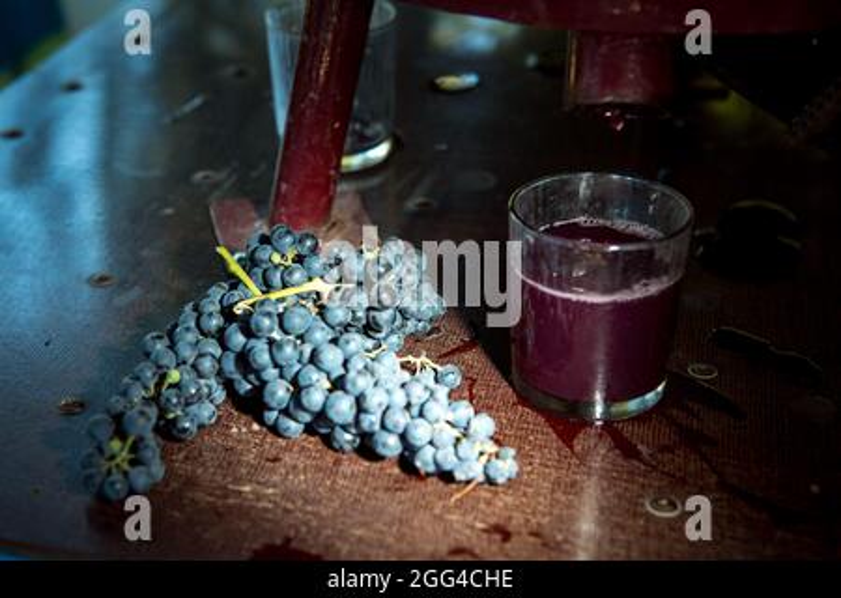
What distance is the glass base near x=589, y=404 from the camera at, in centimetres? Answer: Maybe 68.9 cm.
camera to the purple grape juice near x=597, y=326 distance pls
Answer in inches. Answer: Its depth is about 26.4 in.
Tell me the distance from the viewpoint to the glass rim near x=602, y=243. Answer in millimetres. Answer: Approximately 672 mm.
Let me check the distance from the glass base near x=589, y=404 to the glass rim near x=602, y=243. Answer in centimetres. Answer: Somewhere around 7.1 cm.
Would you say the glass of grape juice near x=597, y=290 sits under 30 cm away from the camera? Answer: No
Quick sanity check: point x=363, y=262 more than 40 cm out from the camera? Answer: Yes
